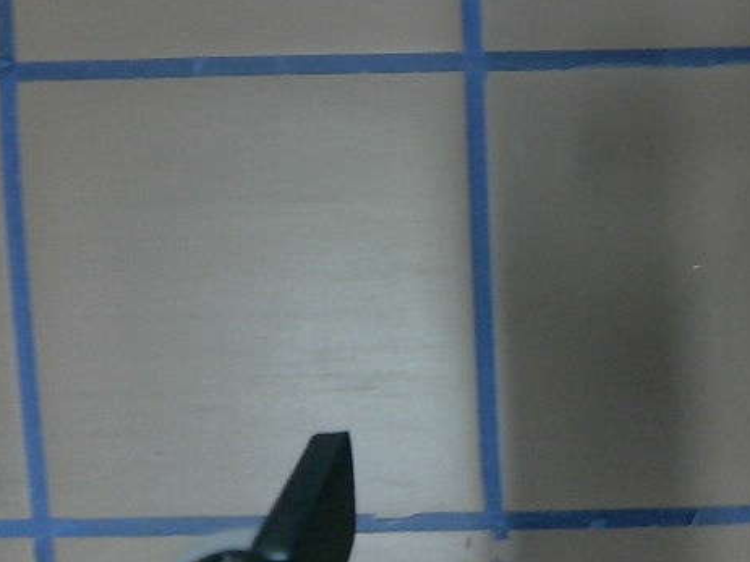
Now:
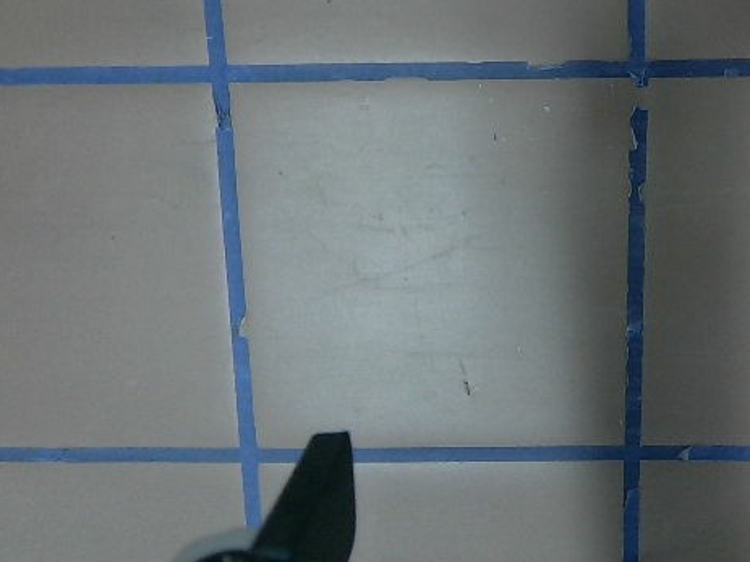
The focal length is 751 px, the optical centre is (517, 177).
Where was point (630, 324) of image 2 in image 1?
out of view
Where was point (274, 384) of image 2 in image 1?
out of view
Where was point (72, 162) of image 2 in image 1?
out of view
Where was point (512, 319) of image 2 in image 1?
out of view
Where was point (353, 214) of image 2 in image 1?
out of view
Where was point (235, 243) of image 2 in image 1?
out of view
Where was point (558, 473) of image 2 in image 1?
out of view
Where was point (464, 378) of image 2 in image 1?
out of view
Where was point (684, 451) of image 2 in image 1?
out of view
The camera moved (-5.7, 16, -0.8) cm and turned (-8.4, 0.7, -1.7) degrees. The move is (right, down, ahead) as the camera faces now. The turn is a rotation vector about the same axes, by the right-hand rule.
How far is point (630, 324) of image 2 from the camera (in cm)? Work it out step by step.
Match in image 1: out of view, so can't triangulate
Estimated depth ≈ 45.5 cm
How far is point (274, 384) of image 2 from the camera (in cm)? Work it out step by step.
Match in image 1: out of view, so can't triangulate
Estimated depth ≈ 46.4 cm
